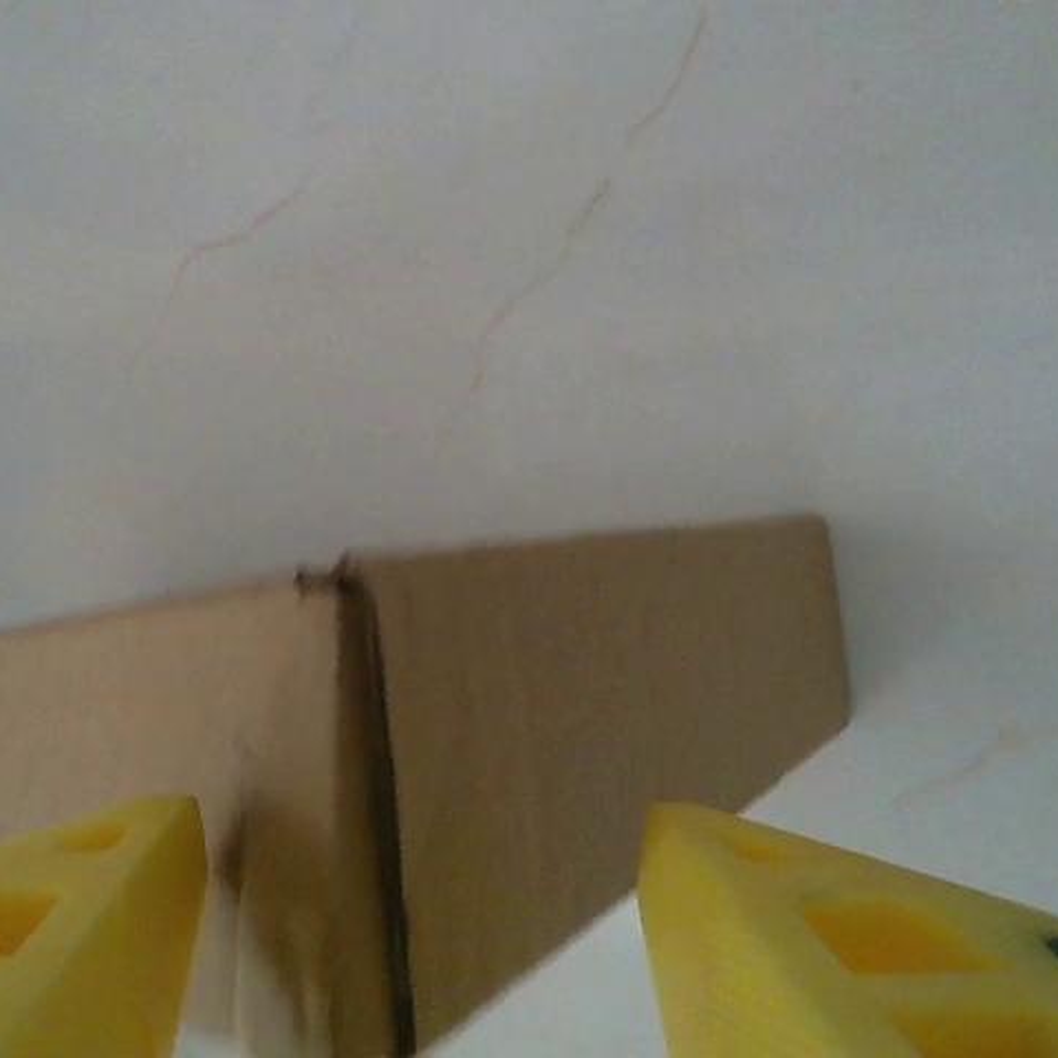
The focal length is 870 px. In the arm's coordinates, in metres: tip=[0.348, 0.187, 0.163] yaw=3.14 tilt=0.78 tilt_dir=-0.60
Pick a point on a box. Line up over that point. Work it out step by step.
Box: at (594, 684)
Spot straight below the gripper: (424, 838)
Error right in the picture ≈ 0.004 m
Error up in the picture ≈ 0.012 m
Picture right, in the arm's axes = (cos(yaw), sin(yaw)) = (cos(3.14), sin(3.14)) = (-1.000, 0.002)
Picture up, in the arm's axes = (-sin(yaw), cos(yaw)) = (-0.002, -1.000)
Move = error right × picture right + error up × picture up = 0.004 × (-1.000, 0.002) + 0.012 × (-0.002, -1.000) = (-0.004, -0.012) m
New position = tip + move = (0.348, 0.187) + (-0.004, -0.012) = (0.344, 0.175) m
Length of the move = √((-0.004)² + (-0.012)²) = 0.013 m
Lined up before moving (within 0.02 m)? 0.013 < 0.02, so yes
